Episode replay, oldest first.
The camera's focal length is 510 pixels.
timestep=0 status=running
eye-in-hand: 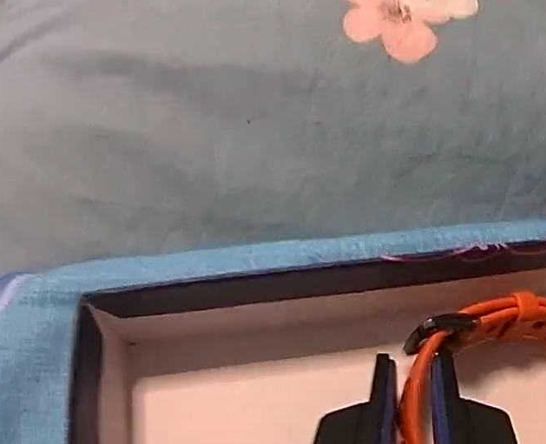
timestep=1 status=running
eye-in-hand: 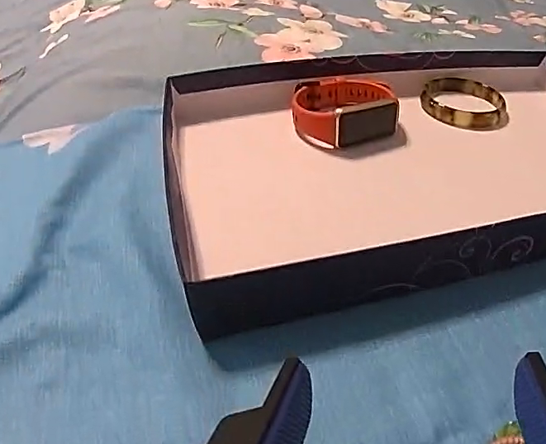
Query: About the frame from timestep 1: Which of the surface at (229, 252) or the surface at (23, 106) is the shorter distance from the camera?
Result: The surface at (229, 252)
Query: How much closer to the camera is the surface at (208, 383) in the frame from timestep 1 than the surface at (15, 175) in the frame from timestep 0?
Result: 95 mm
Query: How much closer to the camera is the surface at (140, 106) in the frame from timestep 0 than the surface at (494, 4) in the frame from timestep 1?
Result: 610 mm
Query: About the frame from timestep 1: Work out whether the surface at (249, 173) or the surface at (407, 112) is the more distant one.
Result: The surface at (407, 112)
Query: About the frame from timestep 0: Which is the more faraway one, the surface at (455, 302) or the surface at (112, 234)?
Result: The surface at (112, 234)
